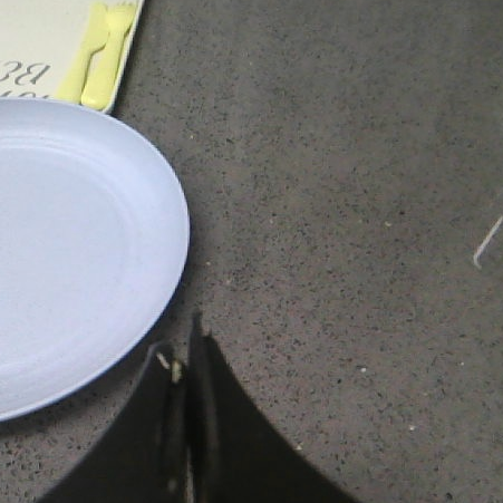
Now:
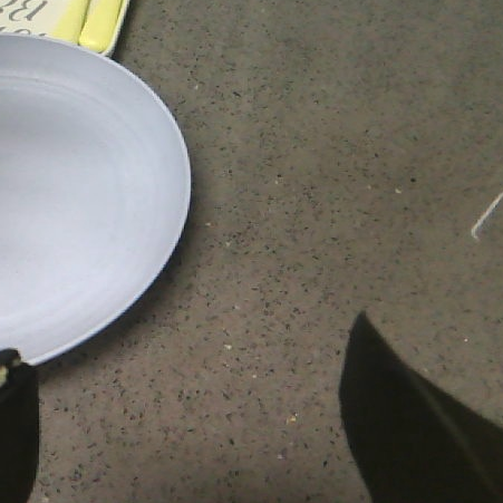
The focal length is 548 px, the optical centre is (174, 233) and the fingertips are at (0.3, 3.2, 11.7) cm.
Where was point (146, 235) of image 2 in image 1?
[149, 277]
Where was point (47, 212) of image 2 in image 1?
[55, 260]
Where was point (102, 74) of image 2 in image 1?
[102, 129]
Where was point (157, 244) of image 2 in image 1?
[160, 285]
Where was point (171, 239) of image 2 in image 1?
[173, 279]
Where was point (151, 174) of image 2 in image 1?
[151, 219]
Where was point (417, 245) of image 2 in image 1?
[410, 275]
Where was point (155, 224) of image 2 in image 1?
[157, 266]
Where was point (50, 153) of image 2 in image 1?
[56, 205]
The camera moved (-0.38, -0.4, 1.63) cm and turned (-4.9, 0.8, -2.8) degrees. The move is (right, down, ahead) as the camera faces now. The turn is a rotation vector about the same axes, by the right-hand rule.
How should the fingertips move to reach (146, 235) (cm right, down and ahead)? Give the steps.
Match in image 1: (149, 277)
Lens distortion: small
With the camera's turn undone = (149, 277) rotated by (4.9, -0.8, 2.8) degrees = (140, 229)
Shift in x = 140 - 146 = -6 px, too small to triangulate
Depth by eye ≈ 28.9 cm
Right of the camera = (x - centre x) * depth / focal length = (146 - 174) * 28.9 / 548 = -1.5 cm
Down from the camera = (y - centre y) * depth / focal length = (235 - 233) * 28.9 / 548 = 0.1 cm
From the fingertips = (right, down, depth) - fingertips = (-1.5, 0.1, 28.9) - (0.3, 3.2, 11.7) = (-1.8, -3.1, 17.2) cm
Between the fingers? no
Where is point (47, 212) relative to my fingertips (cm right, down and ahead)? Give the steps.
Match in image 1: (55, 260)
Lens distortion: small
With the camera's turn undone = (55, 260) rotated by (4.9, -0.8, 2.8) degrees = (47, 207)
Shift in y = 207 - 212 = -5 px, too small to triangulate
Depth by eye ≈ 30.5 cm
Right of the camera = (x - centre x) * depth / focal length = (47 - 174) * 30.5 / 548 = -7.1 cm
Down from the camera = (y - centre y) * depth / focal length = (212 - 233) * 30.5 / 548 = -1.2 cm
From the fingertips = (right, down, depth) - fingertips = (-7.1, -1.2, 30.5) - (0.3, 3.2, 11.7) = (-7.4, -4.4, 18.8) cm
Between the fingers? no
